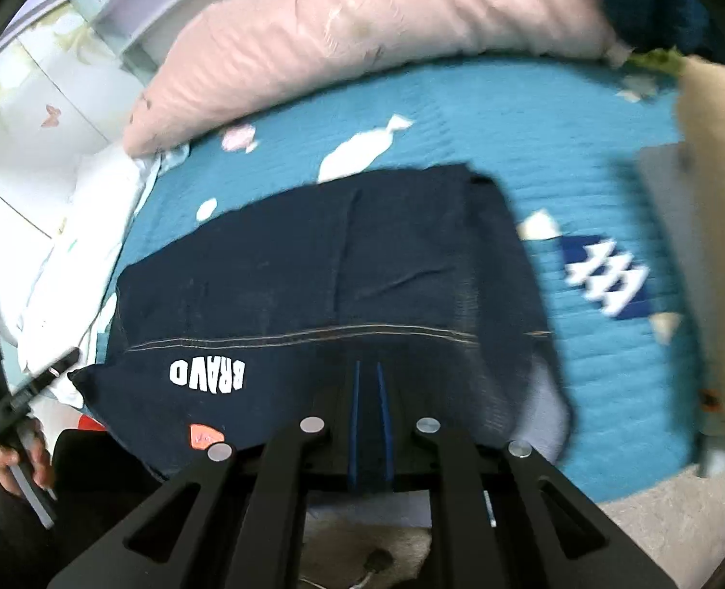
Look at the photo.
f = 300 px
Operator: Find the depth of the point at (314,472).
[A] 10.7 cm
[B] 6.4 cm
Robot: B
Operator: Find the depth of the point at (146,235).
[A] 45.8 cm
[B] 76.9 cm
Robot: A
Operator: Find the depth of the point at (514,134).
[A] 28.4 cm
[B] 40.2 cm
Robot: A
Operator: Find the depth of the point at (157,184).
[A] 54.7 cm
[B] 117.0 cm
Robot: A
Operator: Find the depth of the point at (265,108).
[A] 51.4 cm
[B] 29.9 cm
Robot: A
Operator: Find the depth of the point at (145,123).
[A] 44.9 cm
[B] 88.5 cm
Robot: A
Operator: Please tell me the depth of the point at (220,142) as seen from the camera.
[A] 51.0 cm
[B] 24.9 cm
Robot: A
